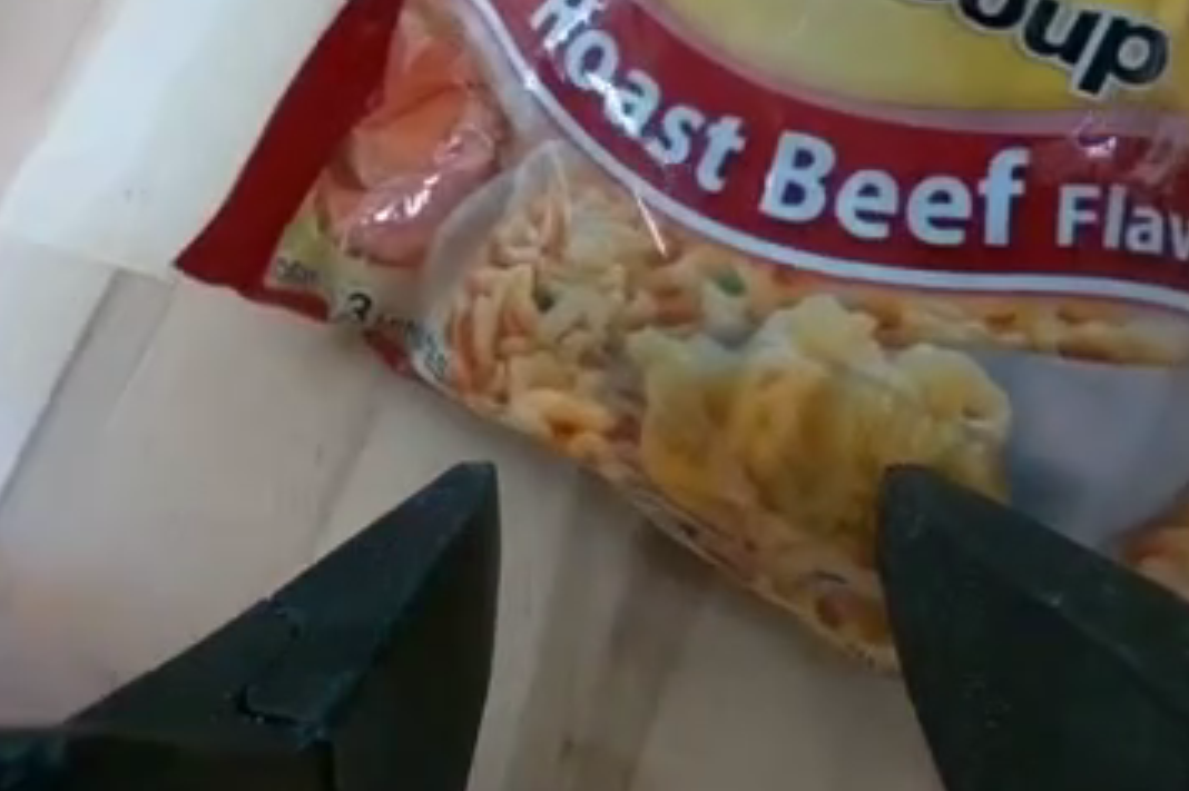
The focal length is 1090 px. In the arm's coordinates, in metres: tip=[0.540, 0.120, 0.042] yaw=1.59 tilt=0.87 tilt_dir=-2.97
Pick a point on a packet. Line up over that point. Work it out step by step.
Packet: pixel (809, 178)
Where the gripper would land: (704, 541)
Error right in the image ≈ 0.015 m
Error up in the image ≈ 0.030 m
Image right, in the arm's axes = (cos(yaw), sin(yaw)) = (cos(1.59), sin(1.59)) = (-0.019, 1.000)
Image up, in the arm's axes = (-sin(yaw), cos(yaw)) = (-1.000, -0.019)
Move = error right · image right + error up · image up = 0.015 · (-0.019, 1.000) + 0.030 · (-1.000, -0.019) = (-0.030, 0.014) m
Target = tip + move = (0.540, 0.120) + (-0.030, 0.014) = (0.510, 0.134) m
Distance to move = √((-0.030)² + 0.014²) = 0.033 m
Lined up before the move (within 0.02 m)? 0.033 ≥ 0.02, so no
